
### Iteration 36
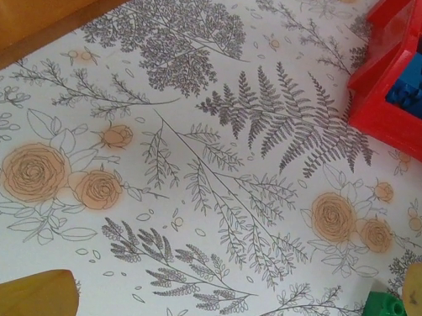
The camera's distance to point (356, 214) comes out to 25.8 cm.
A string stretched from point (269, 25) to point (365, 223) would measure 19.4 cm.
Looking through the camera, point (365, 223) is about 25.8 cm away.

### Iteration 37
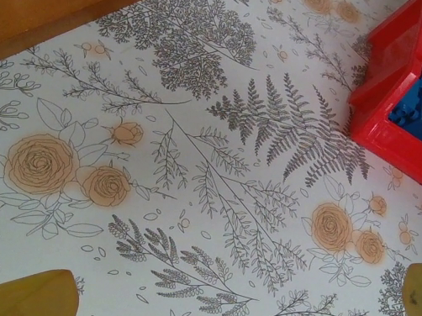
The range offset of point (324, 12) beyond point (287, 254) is 9.7 cm.
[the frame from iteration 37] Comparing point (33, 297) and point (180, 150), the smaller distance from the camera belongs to point (33, 297).
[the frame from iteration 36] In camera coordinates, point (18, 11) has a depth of 23.2 cm.

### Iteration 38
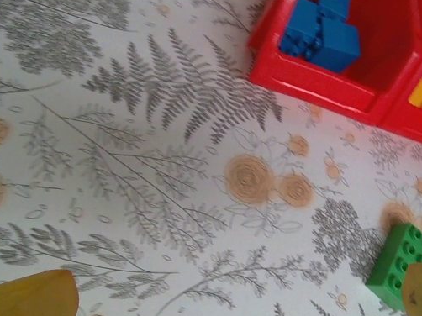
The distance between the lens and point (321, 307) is 23.5 cm.
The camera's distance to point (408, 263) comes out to 24.2 cm.
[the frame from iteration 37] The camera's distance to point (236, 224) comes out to 23.7 cm.

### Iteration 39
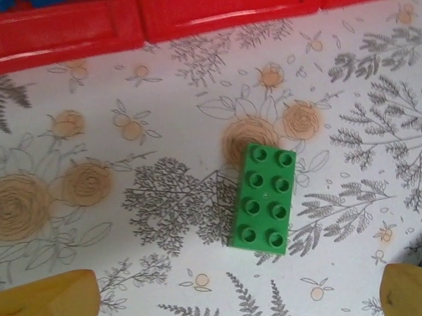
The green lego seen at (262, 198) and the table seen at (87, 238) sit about 10.4 cm from each other.
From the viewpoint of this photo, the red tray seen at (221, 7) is 20.2 cm away.
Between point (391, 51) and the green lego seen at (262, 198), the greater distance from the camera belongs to point (391, 51).

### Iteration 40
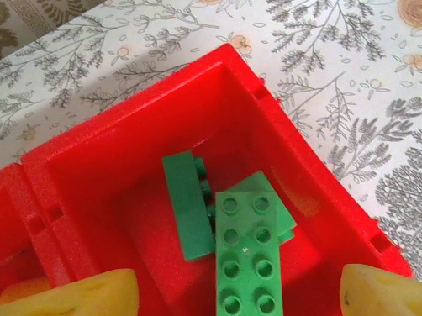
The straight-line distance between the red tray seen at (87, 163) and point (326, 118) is 16.6 cm.

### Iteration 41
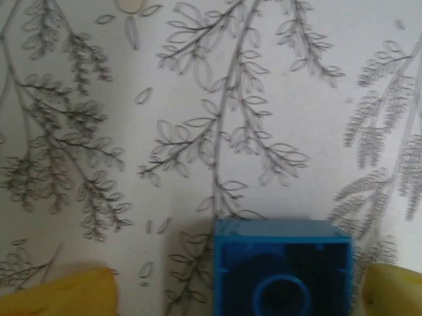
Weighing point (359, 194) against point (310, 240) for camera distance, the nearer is point (310, 240).
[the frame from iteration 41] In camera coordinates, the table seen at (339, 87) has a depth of 9.4 cm.
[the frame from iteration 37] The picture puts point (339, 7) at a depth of 34.9 cm.
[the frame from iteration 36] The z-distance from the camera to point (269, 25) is 29.9 cm.
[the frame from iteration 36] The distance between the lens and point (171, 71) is 26.2 cm.
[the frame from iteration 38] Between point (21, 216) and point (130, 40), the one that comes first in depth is point (21, 216).
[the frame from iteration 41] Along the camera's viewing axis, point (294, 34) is 9.4 cm out.
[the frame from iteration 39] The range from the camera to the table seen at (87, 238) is 19.4 cm.
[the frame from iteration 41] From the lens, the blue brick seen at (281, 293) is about 7.9 cm away.
